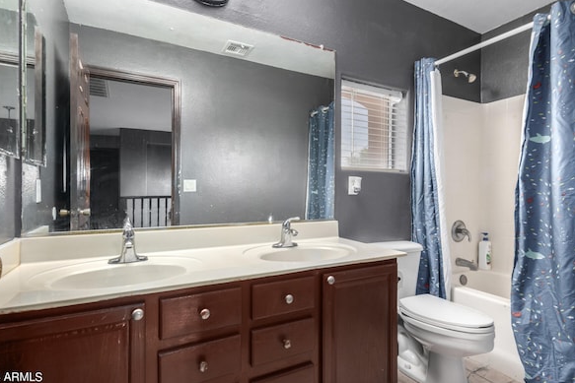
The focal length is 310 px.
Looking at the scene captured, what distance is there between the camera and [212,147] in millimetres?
1532

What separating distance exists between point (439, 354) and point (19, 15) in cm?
237

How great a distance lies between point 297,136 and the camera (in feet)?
5.81

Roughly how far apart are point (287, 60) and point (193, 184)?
884 mm

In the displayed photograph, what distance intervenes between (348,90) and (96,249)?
1.63 metres

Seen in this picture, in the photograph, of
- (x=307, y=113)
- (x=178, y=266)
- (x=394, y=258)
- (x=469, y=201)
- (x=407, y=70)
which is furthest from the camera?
(x=469, y=201)

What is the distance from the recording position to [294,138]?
176 cm

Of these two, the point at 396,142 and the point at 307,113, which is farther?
the point at 396,142

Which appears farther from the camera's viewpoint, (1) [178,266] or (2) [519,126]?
(2) [519,126]

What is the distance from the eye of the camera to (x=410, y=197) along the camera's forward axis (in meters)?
2.22

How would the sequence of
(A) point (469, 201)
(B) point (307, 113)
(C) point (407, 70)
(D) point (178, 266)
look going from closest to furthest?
(D) point (178, 266), (B) point (307, 113), (C) point (407, 70), (A) point (469, 201)

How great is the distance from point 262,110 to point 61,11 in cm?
94

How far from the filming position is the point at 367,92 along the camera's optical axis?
6.75 feet

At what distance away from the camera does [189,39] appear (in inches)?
58.2

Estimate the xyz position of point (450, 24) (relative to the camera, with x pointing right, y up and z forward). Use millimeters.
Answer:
(1287, 1327, 2419)

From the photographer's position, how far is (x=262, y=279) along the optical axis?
1111 millimetres

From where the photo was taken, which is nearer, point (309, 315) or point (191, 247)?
point (309, 315)

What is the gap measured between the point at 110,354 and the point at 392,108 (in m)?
2.10

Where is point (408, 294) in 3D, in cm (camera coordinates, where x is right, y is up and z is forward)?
(76, -65, 195)

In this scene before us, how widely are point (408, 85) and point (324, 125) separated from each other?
2.66ft

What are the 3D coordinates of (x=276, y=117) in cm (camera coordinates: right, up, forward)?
(-6, 41, 171)

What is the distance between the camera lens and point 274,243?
1630mm

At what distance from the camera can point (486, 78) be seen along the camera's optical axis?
8.63ft
